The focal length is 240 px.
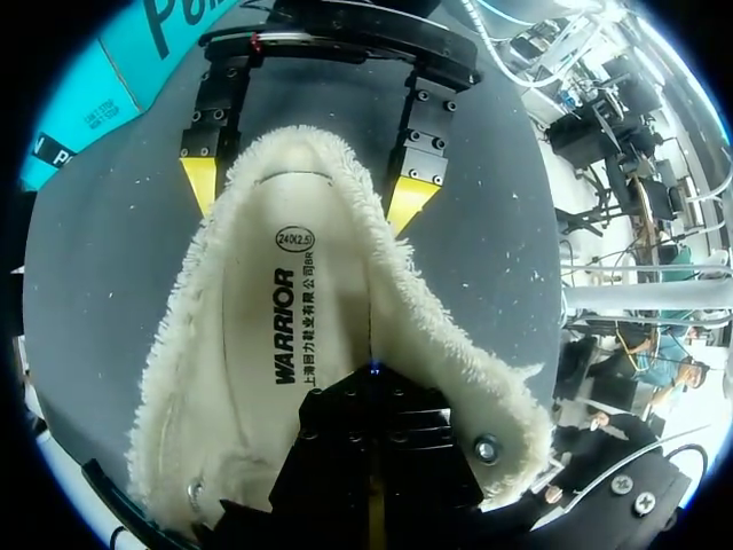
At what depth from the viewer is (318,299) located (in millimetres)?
105

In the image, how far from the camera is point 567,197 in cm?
146.0

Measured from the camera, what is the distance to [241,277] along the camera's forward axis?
0.10 metres

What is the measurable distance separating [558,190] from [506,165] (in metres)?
1.91

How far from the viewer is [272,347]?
103 mm

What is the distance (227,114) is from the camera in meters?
0.07

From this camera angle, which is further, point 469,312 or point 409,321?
point 469,312

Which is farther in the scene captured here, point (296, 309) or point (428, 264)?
point (428, 264)

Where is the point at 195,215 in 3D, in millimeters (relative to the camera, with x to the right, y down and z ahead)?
(-104, -39, 105)

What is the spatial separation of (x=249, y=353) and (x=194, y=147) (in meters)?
0.10

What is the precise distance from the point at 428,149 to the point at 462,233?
0.251 feet

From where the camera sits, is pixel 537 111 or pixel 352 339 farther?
pixel 537 111

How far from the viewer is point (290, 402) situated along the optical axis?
103mm

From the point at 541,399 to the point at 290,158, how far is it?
11.01 inches

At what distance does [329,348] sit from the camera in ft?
0.35

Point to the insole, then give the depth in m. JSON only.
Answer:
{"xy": [293, 332], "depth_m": 0.108}

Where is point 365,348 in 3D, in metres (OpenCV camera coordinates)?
(-0.006, 0.032, 0.114)

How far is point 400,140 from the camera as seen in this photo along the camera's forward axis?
0.09 metres
